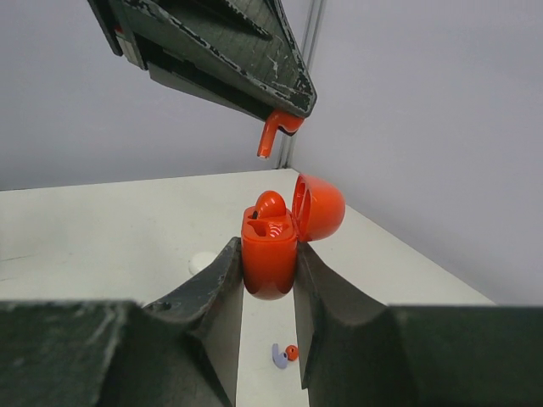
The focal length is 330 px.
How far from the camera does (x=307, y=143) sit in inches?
36.16

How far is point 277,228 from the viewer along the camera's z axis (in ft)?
0.402

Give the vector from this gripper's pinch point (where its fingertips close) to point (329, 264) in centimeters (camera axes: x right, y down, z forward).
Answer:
(9.8, 8.2, 41.3)

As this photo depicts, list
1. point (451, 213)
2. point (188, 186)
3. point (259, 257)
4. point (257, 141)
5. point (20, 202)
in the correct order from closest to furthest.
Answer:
point (259, 257) < point (20, 202) < point (451, 213) < point (188, 186) < point (257, 141)

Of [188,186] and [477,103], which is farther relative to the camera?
[188,186]

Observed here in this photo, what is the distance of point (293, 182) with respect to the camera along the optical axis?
0.854 metres

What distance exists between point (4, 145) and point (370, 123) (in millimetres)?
737

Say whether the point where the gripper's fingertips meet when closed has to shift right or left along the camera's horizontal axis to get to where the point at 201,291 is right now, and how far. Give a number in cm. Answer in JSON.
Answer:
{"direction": "left", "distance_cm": 1.7}

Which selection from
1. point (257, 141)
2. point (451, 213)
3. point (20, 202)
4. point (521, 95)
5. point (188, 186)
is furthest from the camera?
point (257, 141)

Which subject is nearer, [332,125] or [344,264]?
[344,264]

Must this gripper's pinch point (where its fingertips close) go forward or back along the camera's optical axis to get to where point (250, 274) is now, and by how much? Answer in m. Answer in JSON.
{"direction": "back", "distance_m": 0.031}

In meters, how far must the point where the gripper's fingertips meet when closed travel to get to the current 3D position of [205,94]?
0.080

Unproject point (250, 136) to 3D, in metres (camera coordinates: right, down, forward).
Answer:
(-0.061, -0.192, 0.909)

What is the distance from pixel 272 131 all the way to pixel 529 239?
0.565 meters

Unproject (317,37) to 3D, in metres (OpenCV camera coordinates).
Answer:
(0.115, -0.431, 0.841)

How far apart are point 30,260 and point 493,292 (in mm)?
732

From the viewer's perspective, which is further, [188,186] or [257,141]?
[257,141]

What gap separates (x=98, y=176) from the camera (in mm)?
733

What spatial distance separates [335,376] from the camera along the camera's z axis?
63mm

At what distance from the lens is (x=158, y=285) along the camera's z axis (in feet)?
1.448

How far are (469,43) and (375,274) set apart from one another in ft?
1.405

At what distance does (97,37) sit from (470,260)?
0.806 m

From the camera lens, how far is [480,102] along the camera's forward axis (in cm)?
55.9

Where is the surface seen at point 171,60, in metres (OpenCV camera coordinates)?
(-0.047, -0.068, 0.154)

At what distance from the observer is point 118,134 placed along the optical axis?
2.337ft

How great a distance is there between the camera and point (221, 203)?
676 mm

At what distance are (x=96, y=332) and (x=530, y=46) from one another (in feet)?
2.190
